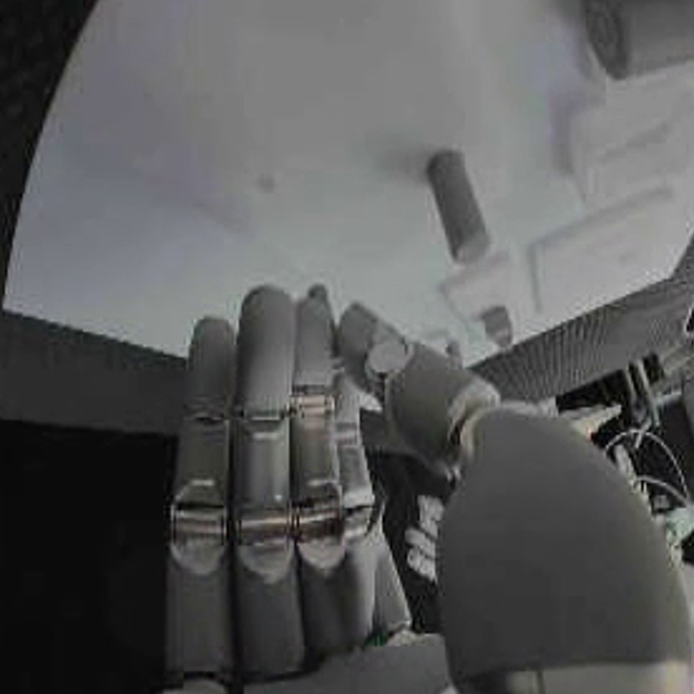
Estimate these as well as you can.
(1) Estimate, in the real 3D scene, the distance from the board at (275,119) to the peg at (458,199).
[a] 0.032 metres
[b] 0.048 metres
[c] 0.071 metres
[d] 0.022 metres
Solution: c
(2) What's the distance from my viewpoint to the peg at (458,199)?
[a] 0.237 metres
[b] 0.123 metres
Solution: b
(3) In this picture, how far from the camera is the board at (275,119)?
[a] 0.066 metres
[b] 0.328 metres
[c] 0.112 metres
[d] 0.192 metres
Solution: c
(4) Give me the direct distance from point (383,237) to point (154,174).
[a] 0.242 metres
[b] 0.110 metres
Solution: b
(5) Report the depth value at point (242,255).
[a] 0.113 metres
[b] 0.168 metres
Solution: b
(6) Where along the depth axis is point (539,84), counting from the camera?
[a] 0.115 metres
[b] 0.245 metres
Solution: a
